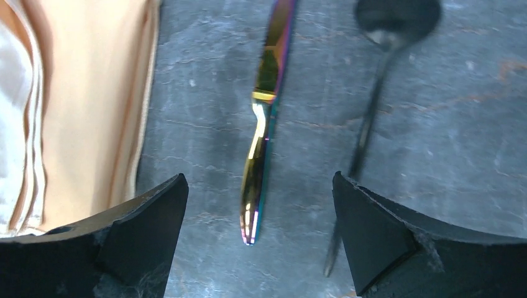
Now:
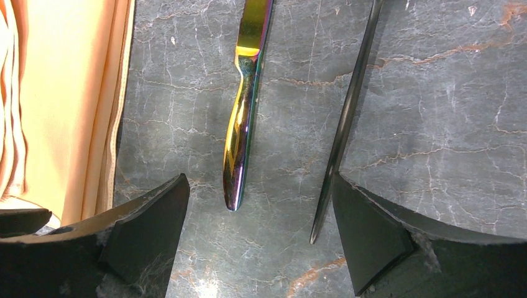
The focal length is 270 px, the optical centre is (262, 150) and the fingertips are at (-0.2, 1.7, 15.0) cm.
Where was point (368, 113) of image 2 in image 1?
[377, 155]
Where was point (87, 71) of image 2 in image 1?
[110, 109]
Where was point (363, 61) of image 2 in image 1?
[374, 106]
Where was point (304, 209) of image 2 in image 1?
[318, 243]
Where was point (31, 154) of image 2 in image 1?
[51, 186]
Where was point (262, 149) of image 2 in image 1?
[278, 187]
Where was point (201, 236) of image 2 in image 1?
[218, 268]
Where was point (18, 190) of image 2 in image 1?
[37, 221]
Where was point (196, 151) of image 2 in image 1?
[214, 187]
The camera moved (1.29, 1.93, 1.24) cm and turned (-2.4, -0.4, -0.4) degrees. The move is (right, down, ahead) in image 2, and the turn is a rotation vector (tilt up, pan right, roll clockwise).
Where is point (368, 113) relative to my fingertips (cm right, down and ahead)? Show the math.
Match in image 1: (377, 155)
Lens distortion: small
Corrected for the turn = (377, 155) rotated by (2.4, 0.4, 0.4) degrees = (379, 144)
Parallax in y = 144 − 113 = 31 px
Pixels from centre = 144 − 150 = -6 px
Depth = (focal length × move down − pixels from centre × move ahead) / parallax = (270 × 1.93 − (-6) × 1.24) / 31 = (521.1 − (-7.44)) / 31 = 528.54 / 31 = 17.0 cm
Right of the camera = (x − centre x) × depth / focal length = (368 − 262) × 17.0 / 270 = 6.7 cm
Down from the camera = (y − centre y) × depth / focal length = (113 − 150) × 17.0 / 270 = -2.3 cm
Offset = (right, down, depth) − fingertips = (6.7, -2.3, 17.0) − (-0.2, 1.7, 15.0) = (6.9, -4.0, 2.0) cm
Between the fingers? no
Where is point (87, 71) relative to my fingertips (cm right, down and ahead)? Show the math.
Match in image 1: (110, 109)
Lens distortion: small
Corrected for the turn = (110, 109) rotated by (2.4, 0.4, 0.4) degrees = (112, 96)
Parallax in x = 112 − 87 = 25 px
Pixels from centre = 112 − 262 = -150 px
Depth = (focal length × move right − pixels from centre × move ahead) / parallax = (270 × 1.29 − (-150) × 1.24) / 25 = (348.3 − (-186)) / 25 = 534.3 / 25 = 21.4 cm
Right of the camera = (x − centre x) × depth / focal length = (87 − 262) × 21.4 / 270 = -13.9 cm
Down from the camera = (y − centre y) × depth / focal length = (71 − 150) × 21.4 / 270 = -6.3 cm
Offset = (right, down, depth) − fingertips = (-13.9, -6.3, 21.4) − (-0.2, 1.7, 15.0) = (-13.7, -8.0, 6.4) cm
Between the fingers? no
